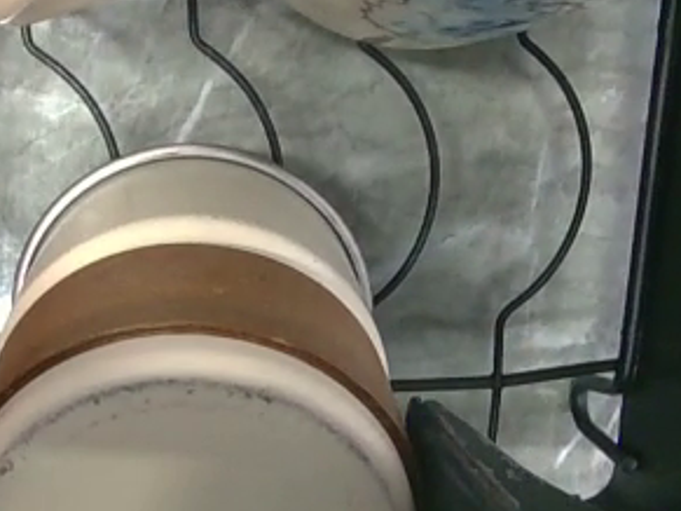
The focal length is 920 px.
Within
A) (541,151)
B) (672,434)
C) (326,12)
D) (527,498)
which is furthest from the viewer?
(541,151)

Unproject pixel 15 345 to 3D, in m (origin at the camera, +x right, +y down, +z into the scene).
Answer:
(-0.045, 0.013, 0.123)

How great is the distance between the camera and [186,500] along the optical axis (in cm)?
11.1

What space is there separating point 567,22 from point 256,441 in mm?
157

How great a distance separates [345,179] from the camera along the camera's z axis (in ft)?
0.76

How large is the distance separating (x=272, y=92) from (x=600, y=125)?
0.08 meters

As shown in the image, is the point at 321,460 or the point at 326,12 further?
the point at 326,12

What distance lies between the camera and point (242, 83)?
22.0 centimetres

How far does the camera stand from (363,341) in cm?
13.7

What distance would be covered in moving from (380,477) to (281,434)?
14mm

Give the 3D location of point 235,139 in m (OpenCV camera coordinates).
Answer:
(-0.026, -0.028, 0.224)

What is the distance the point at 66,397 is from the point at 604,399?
0.18m

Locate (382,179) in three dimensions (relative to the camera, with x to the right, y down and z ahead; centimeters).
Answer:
(1.0, -1.9, 23.1)

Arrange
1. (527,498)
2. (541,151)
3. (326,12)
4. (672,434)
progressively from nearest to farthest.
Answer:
(527,498)
(326,12)
(672,434)
(541,151)

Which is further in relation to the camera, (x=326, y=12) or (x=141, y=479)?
(x=326, y=12)

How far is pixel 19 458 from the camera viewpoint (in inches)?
4.17

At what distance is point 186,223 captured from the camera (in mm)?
138

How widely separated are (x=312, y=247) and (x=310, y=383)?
0.04 meters

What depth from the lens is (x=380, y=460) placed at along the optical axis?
11.4cm

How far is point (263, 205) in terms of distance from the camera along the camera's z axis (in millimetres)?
158

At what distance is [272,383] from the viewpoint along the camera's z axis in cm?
10.8

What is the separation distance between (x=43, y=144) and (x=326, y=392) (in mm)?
134

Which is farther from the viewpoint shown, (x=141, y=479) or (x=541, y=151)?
(x=541, y=151)
